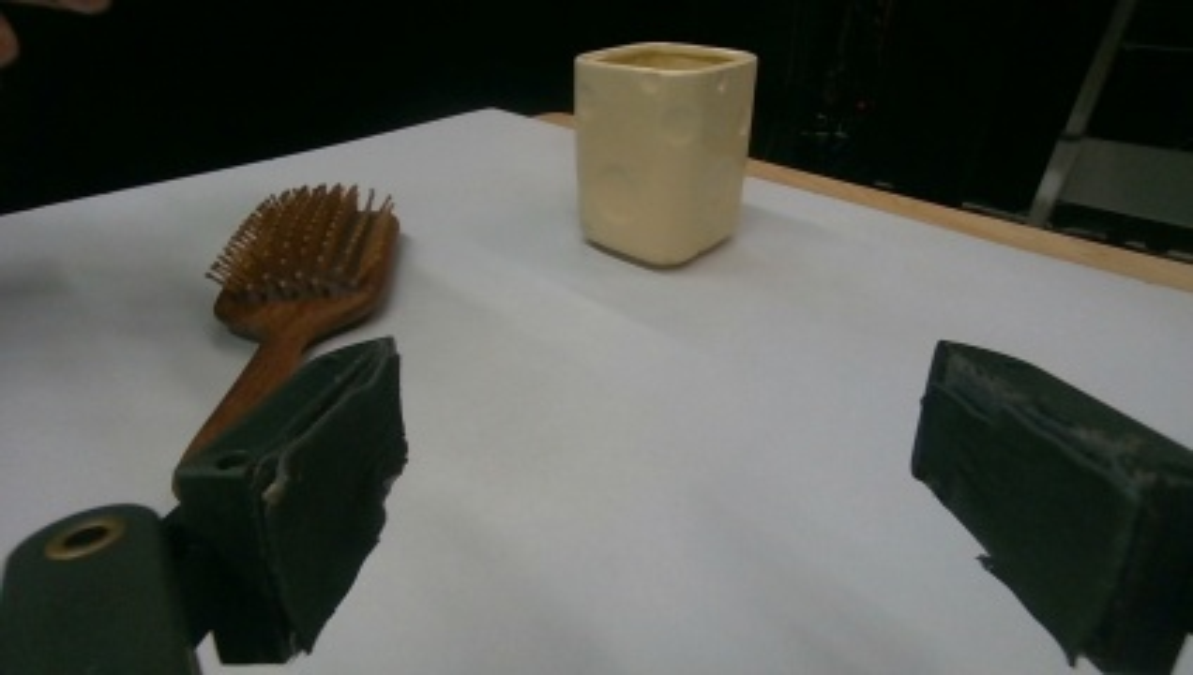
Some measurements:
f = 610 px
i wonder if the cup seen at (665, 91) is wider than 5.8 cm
Yes

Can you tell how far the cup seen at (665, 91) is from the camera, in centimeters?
It's 29.9 cm away.

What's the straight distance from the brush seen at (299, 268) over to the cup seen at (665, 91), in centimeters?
That's roughly 20.5 cm.

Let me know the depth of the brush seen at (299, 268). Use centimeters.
Estimated at 31.2 cm.

